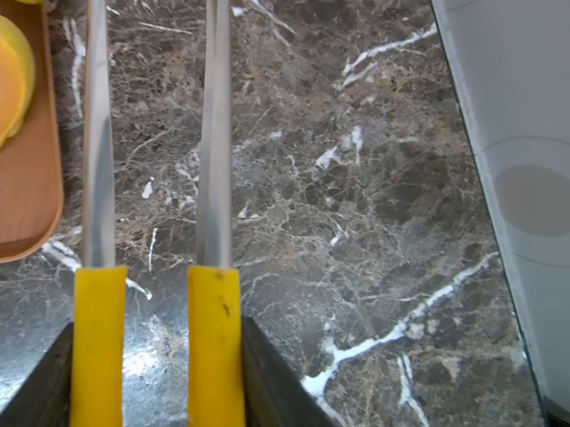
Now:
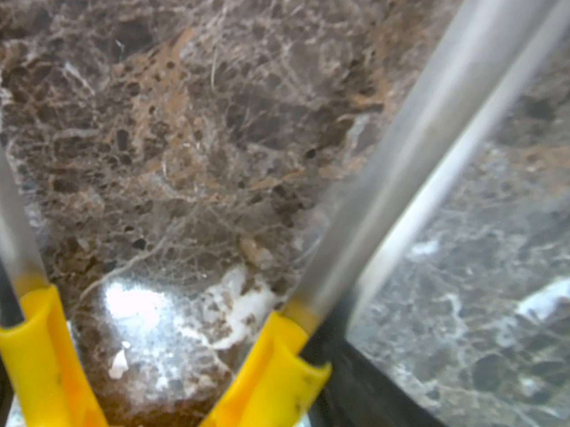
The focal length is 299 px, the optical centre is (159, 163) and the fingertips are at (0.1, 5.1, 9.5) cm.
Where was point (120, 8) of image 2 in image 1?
[161, 36]
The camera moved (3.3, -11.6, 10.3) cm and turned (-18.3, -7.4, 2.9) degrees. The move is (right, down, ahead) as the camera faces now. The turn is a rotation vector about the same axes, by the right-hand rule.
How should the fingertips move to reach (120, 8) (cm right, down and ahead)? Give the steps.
In image 1: (161, 36)
Lens distortion: small, but non-square pixels can throw off triangulation
Depth by eye ≈ 8.1 cm
Right of the camera ≈ -1.1 cm
Down from the camera ≈ -3.9 cm
Offset = (right, down, depth) − fingertips = (-1.1, -3.9, 8.1) − (0.1, 5.1, 9.5) = (-1.2, -9.0, -1.4) cm
Between the fingers? no
